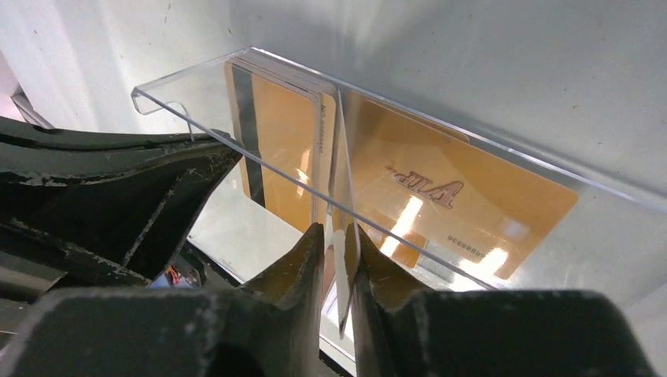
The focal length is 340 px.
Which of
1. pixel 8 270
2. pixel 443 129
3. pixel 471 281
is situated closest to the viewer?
pixel 8 270

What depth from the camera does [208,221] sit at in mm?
329

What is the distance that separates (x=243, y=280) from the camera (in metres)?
0.364

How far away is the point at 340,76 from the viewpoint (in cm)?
14.6

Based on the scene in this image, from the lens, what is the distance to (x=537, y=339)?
3.2 cm

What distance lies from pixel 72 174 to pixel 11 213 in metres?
0.020

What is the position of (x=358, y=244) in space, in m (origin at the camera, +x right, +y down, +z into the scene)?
(0.007, 0.018, 0.112)

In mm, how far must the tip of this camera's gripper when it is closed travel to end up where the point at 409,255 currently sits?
54

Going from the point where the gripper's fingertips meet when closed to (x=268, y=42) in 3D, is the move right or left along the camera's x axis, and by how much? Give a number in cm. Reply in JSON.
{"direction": "left", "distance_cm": 3.1}

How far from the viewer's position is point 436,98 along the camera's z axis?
0.127m

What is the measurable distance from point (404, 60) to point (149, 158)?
11.0 cm

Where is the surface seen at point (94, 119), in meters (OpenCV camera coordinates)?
(-0.259, -0.075, 0.359)

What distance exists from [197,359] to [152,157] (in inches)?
5.18

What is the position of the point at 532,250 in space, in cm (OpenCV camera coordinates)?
(8.0, 2.5, 13.7)

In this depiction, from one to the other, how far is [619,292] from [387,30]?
132 mm

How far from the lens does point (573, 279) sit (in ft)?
0.443

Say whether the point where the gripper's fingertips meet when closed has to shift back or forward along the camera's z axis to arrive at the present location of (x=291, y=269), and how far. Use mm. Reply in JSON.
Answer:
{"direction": "back", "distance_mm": 57}

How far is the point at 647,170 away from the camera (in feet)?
0.330

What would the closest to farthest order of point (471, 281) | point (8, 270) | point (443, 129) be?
point (8, 270), point (443, 129), point (471, 281)

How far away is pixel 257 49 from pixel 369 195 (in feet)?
0.296

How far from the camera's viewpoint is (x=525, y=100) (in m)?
0.109

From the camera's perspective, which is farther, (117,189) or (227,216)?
(227,216)

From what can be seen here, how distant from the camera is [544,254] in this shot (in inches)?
5.37

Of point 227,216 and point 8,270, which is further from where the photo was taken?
point 227,216

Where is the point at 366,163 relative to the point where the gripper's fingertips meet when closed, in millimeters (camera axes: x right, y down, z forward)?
(15, -29, 8)

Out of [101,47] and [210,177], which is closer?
[210,177]

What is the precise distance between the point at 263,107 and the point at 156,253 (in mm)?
87
